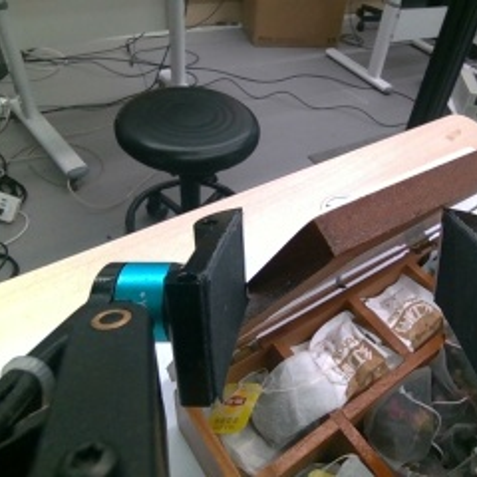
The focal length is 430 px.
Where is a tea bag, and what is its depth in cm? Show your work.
Pixel: (404, 307)
Edges: (388, 288), (433, 333)
Apparent size = √((433 - 388)² + (333 - 288)²) = 64 px
Actual size ≈ 4.4 cm
Depth = focal length × actual size / apparent size = 430 × 4.4 / 64 = 29.6 cm
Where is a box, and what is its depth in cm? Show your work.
Pixel: (281, 22)
Edges: (243, 23), (340, 23)
Apparent size = 340 - 243 = 97 px
Actual size ≈ 53.0 cm
Depth = focal length × actual size / apparent size = 430 × 53.0 / 97 = 234.9 cm
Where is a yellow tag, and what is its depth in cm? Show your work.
Pixel: (231, 412)
Edges: (222, 433), (243, 383)
Apparent size = √((243 - 222)² + (433 - 383)²) = 54 px
Actual size ≈ 2.8 cm
Depth = focal length × actual size / apparent size = 430 × 2.8 / 54 = 22.3 cm
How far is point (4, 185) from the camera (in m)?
1.310
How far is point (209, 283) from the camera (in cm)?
7.9
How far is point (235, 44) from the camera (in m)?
2.275
